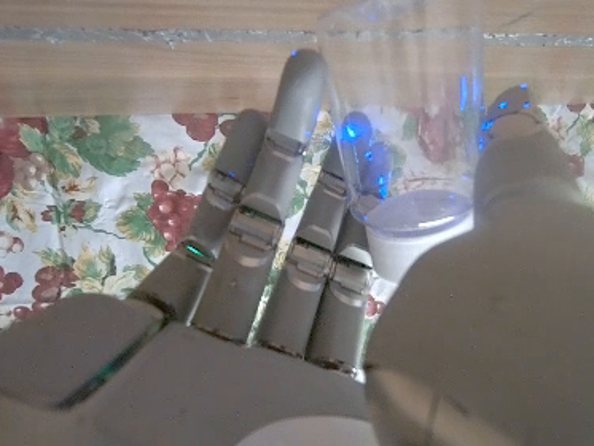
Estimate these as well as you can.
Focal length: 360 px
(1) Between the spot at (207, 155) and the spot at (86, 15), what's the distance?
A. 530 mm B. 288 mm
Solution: B.
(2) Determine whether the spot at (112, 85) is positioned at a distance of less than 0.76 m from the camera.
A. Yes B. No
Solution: A.
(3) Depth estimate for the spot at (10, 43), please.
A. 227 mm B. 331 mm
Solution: A.
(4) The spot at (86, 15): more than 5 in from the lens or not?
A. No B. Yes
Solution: B.
